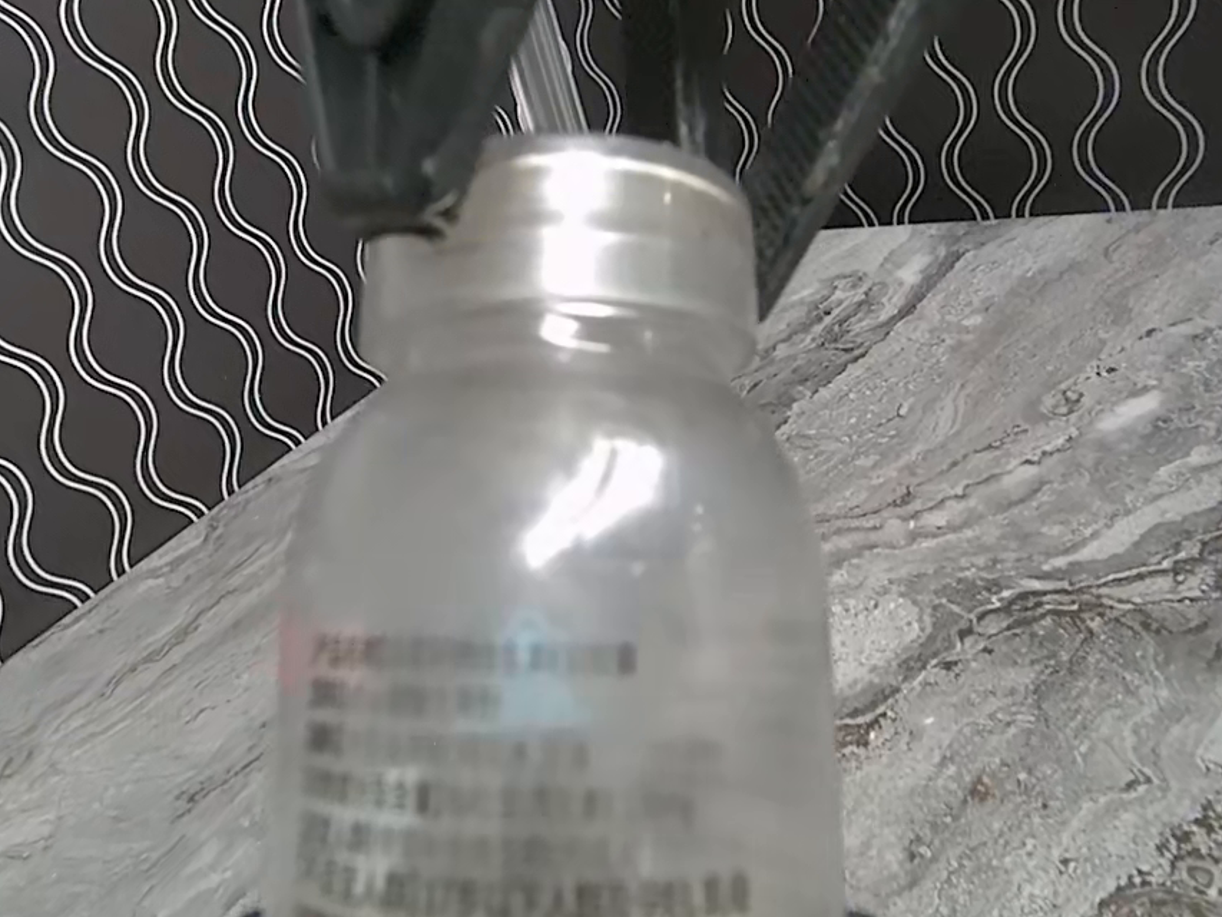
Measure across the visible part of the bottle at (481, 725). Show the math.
Physical size ≈ 4.3 cm
Edge pixels: (278, 725), (830, 725)
Size in the image = 830 - 278 = 552 px
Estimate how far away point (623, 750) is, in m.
0.066
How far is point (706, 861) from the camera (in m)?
0.066
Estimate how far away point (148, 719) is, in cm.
42.1
